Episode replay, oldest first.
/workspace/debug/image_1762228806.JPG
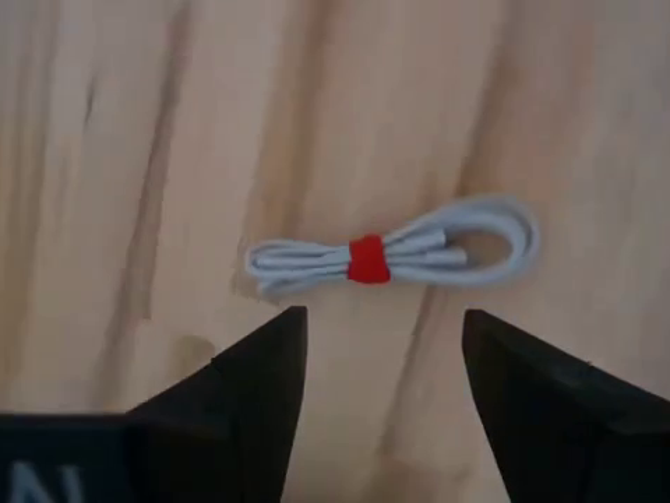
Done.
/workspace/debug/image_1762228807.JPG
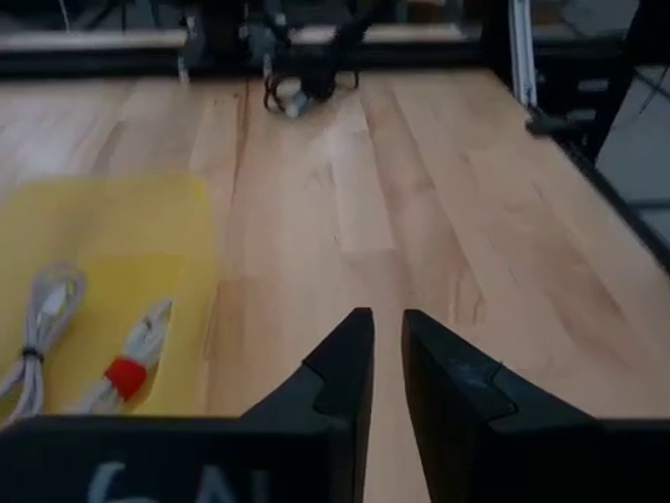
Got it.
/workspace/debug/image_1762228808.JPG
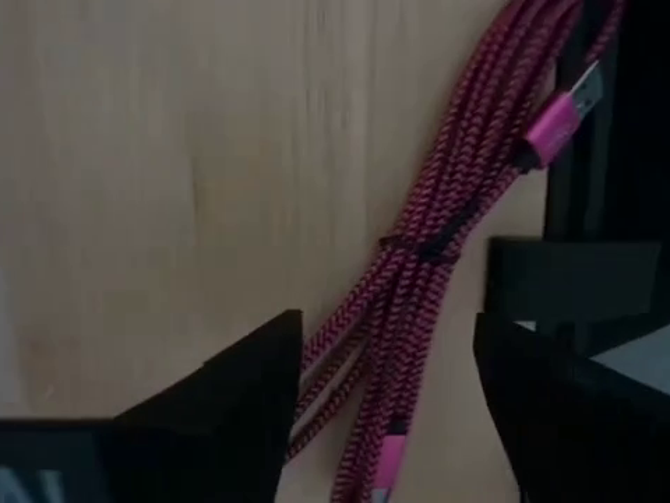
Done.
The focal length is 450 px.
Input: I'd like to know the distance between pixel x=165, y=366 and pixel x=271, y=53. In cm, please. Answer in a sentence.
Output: They're about 9.4cm apart.
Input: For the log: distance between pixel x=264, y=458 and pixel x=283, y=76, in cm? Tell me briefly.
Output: Roughly 9.6cm in a straight line.
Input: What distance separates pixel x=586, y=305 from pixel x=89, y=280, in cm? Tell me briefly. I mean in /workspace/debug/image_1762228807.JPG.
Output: approx 36.0cm
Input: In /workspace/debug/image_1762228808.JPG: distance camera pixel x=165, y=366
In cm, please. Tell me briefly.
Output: Around 13.4cm.
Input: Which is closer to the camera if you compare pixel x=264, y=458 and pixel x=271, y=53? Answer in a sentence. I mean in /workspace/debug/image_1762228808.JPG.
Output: Pixel x=264, y=458 sits closer.
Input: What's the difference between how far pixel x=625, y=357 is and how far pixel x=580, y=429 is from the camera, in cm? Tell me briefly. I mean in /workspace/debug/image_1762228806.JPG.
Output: Just about 14.0cm.
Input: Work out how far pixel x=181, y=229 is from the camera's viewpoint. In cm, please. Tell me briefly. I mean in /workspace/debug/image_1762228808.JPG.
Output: 12.7cm from the camera.
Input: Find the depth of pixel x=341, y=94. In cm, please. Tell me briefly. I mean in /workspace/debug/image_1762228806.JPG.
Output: Approximately 20.8cm.
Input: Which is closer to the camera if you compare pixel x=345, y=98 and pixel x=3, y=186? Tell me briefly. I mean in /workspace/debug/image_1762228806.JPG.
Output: Pixel x=345, y=98, it seems.
